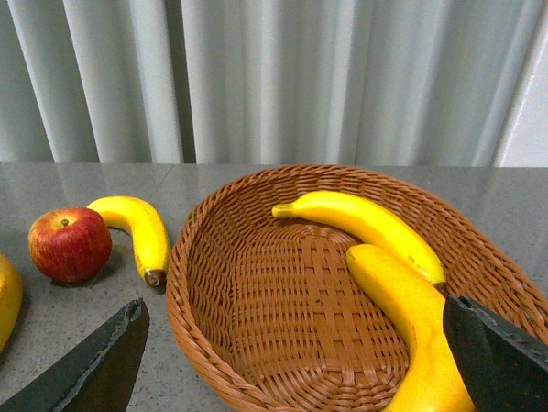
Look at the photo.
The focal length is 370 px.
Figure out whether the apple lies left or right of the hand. left
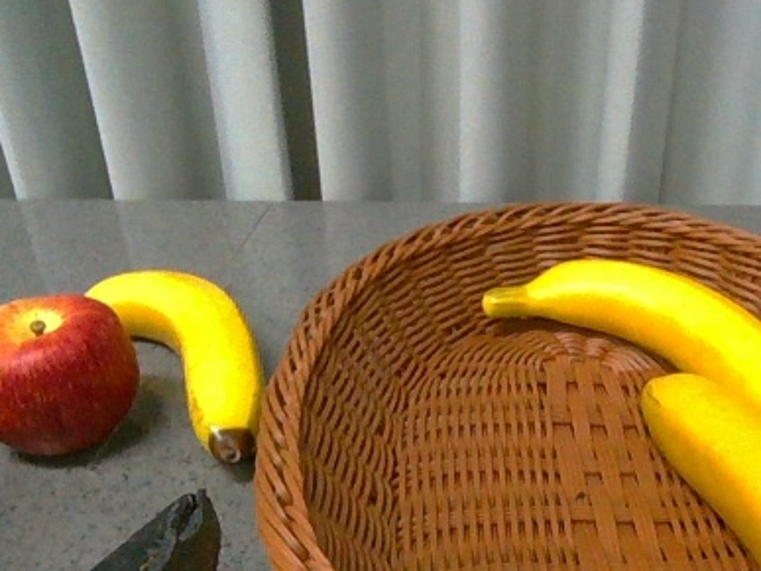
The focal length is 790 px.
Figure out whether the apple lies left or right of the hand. left
